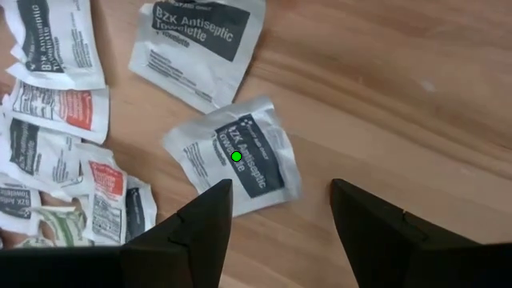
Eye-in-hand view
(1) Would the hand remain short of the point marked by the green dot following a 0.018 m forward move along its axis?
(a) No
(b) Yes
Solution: a
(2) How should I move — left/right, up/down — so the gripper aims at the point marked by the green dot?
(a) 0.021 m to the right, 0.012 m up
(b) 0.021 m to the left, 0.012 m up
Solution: b
